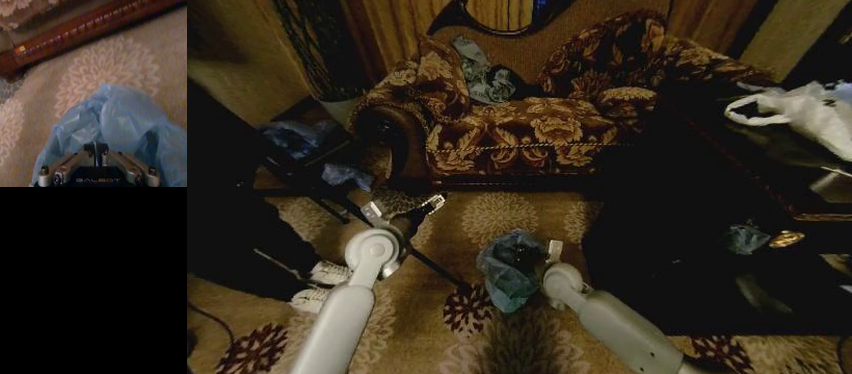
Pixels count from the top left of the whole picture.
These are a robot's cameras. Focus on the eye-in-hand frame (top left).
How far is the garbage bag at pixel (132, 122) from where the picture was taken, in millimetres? Roughly 251 millimetres
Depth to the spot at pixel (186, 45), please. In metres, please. Roughly 0.619 metres
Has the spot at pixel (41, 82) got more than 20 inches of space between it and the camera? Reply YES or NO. YES
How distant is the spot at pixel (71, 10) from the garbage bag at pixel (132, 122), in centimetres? Roughly 53.9 centimetres
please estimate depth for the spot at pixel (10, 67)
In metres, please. Roughly 0.838 metres
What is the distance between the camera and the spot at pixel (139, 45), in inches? Roughly 28.0 inches
